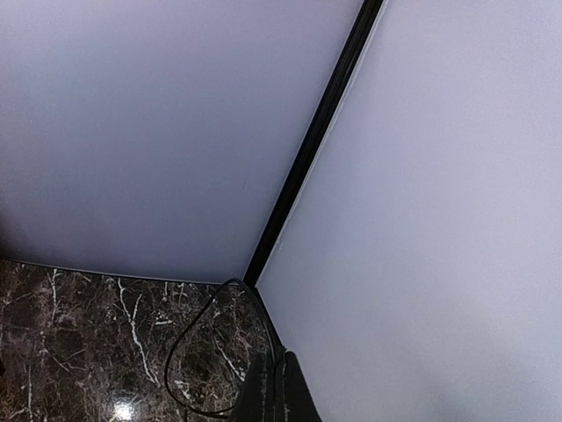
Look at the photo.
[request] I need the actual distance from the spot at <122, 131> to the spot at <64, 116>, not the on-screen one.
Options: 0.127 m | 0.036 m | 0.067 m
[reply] 0.127 m
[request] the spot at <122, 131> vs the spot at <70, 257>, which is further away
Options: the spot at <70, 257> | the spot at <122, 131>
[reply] the spot at <70, 257>
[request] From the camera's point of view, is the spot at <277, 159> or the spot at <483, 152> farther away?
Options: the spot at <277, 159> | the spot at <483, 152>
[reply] the spot at <277, 159>
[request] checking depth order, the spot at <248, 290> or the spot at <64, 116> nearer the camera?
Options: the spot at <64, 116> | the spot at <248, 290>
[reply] the spot at <64, 116>
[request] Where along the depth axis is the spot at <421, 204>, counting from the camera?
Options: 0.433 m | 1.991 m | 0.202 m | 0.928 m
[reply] 0.433 m
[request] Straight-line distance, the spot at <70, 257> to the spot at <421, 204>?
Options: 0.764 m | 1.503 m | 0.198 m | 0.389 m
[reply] 0.764 m
